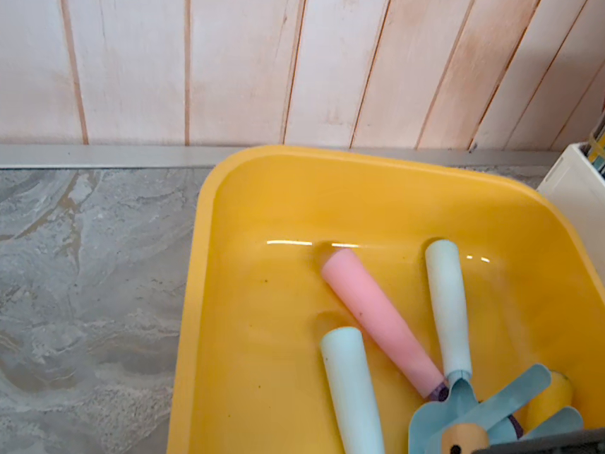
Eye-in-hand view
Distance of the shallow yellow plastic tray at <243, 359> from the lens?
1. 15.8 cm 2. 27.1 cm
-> 2
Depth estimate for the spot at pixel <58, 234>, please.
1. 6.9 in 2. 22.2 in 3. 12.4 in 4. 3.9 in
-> 3
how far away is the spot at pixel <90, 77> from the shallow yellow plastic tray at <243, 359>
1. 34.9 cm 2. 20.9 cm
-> 2
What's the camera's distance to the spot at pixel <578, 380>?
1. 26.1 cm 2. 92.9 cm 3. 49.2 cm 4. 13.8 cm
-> 1
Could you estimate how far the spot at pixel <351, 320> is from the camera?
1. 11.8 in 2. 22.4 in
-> 1
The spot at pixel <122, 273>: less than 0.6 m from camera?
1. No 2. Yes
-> 2
